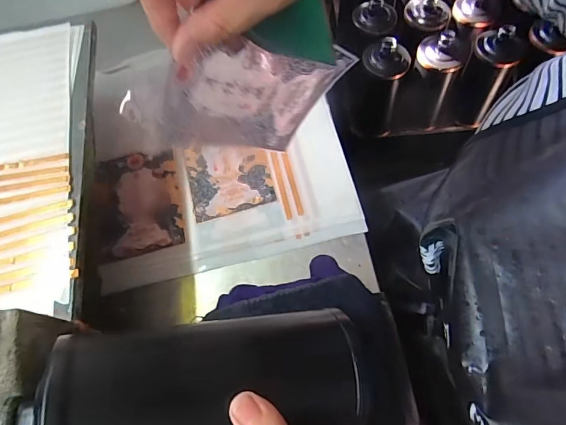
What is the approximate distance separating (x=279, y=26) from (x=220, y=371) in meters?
0.20

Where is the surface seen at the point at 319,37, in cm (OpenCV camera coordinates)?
(2.1, -10.2, 23.7)

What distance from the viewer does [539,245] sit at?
207 mm

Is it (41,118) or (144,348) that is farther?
(41,118)

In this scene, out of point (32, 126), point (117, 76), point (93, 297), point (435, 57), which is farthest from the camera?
point (435, 57)

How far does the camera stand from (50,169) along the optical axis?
0.37 meters

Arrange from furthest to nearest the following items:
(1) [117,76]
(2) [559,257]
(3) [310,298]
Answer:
(1) [117,76]
(3) [310,298]
(2) [559,257]

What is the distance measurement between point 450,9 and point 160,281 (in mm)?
677

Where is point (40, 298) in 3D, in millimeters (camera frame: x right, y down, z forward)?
(-183, 65, 318)

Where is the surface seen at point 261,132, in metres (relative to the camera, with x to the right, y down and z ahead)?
(-0.016, -0.063, 0.323)

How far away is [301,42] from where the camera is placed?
234 millimetres

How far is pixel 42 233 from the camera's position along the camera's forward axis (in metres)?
0.34

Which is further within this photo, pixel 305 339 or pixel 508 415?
pixel 305 339

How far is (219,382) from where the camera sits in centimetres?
23.8

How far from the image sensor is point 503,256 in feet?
0.73

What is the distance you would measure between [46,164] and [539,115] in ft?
1.27

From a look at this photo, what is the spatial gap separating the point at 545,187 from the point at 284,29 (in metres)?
0.16

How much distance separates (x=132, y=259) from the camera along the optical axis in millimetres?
465

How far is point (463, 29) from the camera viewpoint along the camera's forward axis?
0.73 meters

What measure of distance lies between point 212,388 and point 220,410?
0.041ft

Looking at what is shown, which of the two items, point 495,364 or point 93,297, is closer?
point 495,364

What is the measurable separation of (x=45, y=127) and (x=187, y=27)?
0.832ft

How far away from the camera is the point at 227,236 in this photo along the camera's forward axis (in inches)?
18.24
